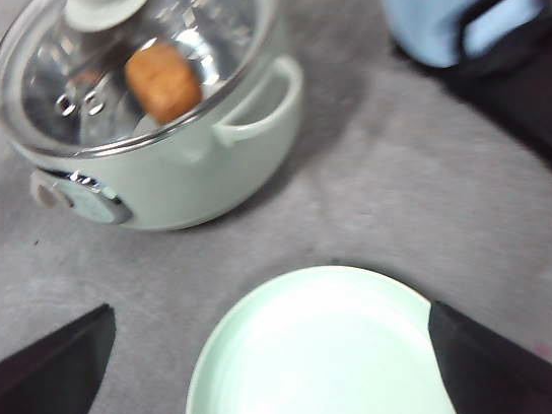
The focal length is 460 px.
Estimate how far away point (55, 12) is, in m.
0.418
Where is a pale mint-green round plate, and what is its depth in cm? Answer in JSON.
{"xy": [319, 365], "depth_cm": 33.8}
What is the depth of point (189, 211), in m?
0.376
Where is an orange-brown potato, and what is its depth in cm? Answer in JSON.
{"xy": [160, 77], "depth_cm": 39.1}
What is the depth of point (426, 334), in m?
0.112
